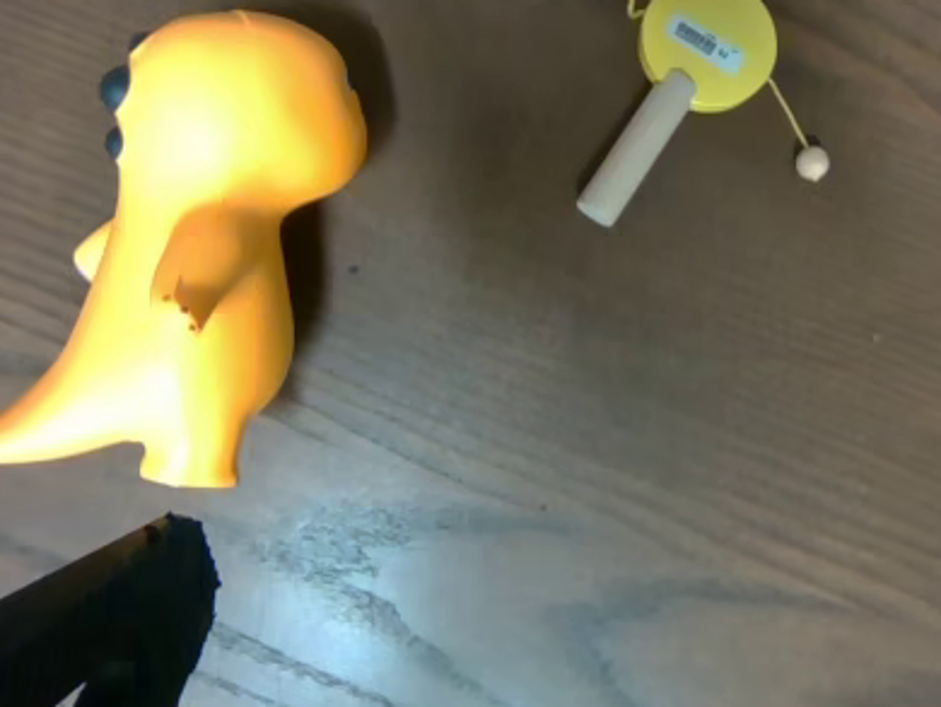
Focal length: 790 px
<question>To have my jaws aim straight at the yellow dinosaur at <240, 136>, which way in my camera view: up or down?</question>
<answer>Up</answer>
<question>to point at the barcode label at <686, 30> how must the gripper move in left right and up down</question>
<answer>Right: 1.6 inches, then up: 1.2 inches</answer>
<question>Which way, and how far, should the hand shift sideways to be centered on the yellow dinosaur?</question>
<answer>Left: 3.6 inches</answer>
